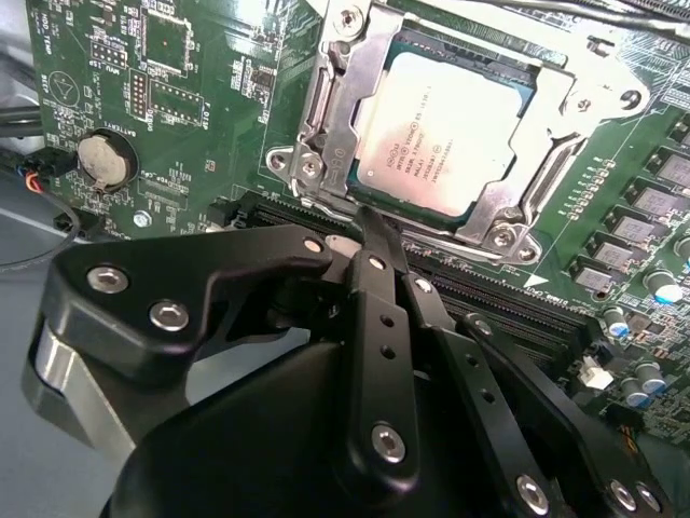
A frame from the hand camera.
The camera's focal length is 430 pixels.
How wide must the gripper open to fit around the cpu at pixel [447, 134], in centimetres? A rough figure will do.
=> 5 centimetres
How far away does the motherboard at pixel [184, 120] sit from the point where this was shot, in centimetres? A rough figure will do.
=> 15 centimetres
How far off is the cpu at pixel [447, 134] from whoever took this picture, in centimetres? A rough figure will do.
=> 13 centimetres
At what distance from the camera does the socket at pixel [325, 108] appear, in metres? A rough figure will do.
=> 0.14 metres
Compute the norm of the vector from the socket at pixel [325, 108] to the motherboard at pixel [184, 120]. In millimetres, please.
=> 55 millimetres
